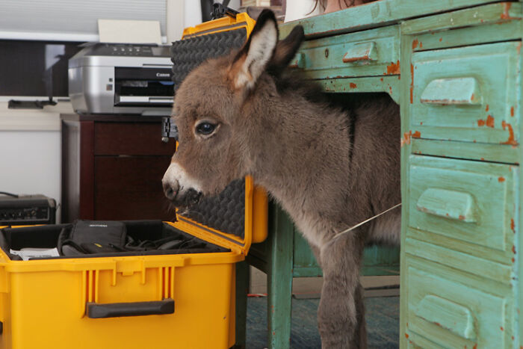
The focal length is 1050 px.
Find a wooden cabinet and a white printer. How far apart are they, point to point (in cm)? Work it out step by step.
Wooden cabinet: pixel (113, 168), depth ≈ 422.9 cm
White printer: pixel (121, 79), depth ≈ 427.4 cm
Gap in the image plane ≈ 36.1 cm
Depth gap = 427.4 - 422.9 = 4.5 cm
Distance = √(gap in the image plane² + depth gap²) = √(36.1² + 4.5²) = 36.4 cm
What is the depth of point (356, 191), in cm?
274.1
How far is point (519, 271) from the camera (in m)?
2.269
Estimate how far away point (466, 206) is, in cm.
234.2
